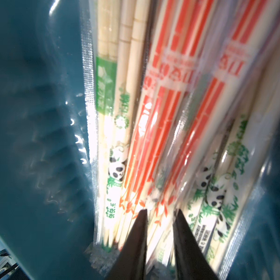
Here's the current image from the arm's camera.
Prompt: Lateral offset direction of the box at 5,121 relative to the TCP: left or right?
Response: Left, as far as I can tell.

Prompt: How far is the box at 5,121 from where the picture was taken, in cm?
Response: Maybe 8.2 cm.

